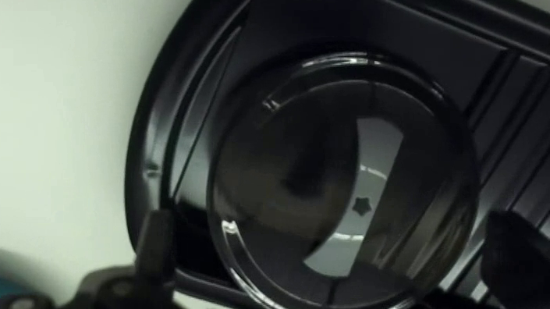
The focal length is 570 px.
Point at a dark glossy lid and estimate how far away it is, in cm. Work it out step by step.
Location: (346, 182)
Edge pixels: (207, 190), (477, 190)
Size in the image = 477 - 207 = 270 px
Real size: about 10.7 cm
Depth = focal length * real size / size in the image = 570 * 10.7 / 270 = 22.6 cm
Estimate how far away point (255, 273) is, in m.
0.24
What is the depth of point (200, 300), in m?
0.26
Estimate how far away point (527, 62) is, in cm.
21.0
